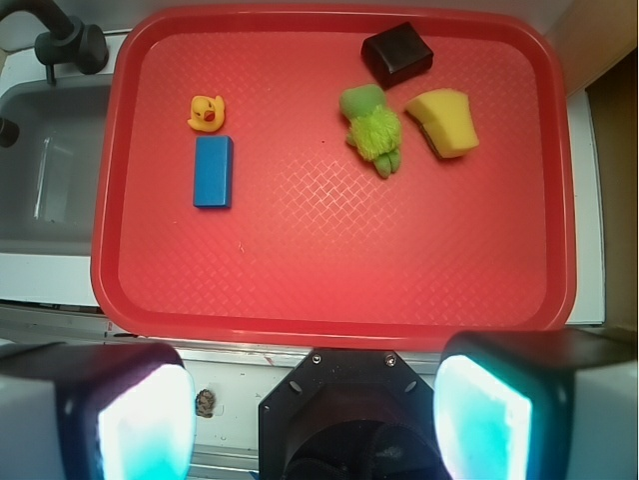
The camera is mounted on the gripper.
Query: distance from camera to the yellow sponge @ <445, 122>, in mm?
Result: 262 mm
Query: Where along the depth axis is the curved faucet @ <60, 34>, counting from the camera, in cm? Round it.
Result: 28 cm
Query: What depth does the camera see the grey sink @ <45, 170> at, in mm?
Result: 312 mm
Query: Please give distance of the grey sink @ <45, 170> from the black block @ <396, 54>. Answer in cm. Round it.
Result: 35 cm
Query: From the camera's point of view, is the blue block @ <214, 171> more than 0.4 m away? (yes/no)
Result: no
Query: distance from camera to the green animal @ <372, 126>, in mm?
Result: 262 mm
